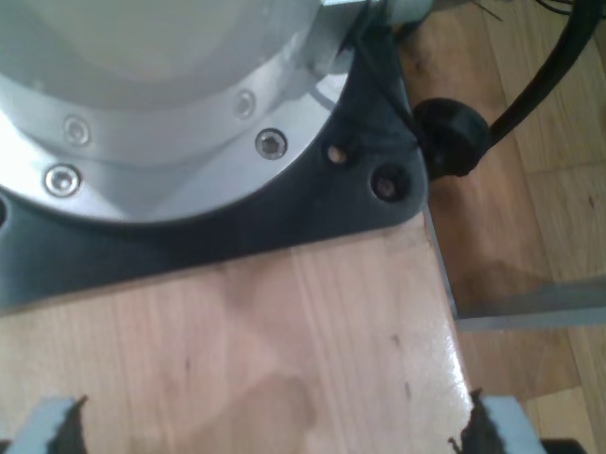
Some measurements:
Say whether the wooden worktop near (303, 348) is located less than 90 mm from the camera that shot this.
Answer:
No
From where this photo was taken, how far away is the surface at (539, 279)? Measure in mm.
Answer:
It's 1127 mm away.
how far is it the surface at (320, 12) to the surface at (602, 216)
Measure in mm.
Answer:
approx 1143 mm
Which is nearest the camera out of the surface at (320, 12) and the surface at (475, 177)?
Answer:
the surface at (320, 12)
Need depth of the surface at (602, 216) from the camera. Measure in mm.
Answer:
Roughly 1169 mm from the viewpoint.
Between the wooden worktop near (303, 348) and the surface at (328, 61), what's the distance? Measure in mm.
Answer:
Close to 81 mm.
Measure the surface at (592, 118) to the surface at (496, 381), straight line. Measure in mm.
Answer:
Approximately 504 mm.
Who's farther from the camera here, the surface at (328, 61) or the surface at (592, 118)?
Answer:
The surface at (592, 118) is the more distant one.
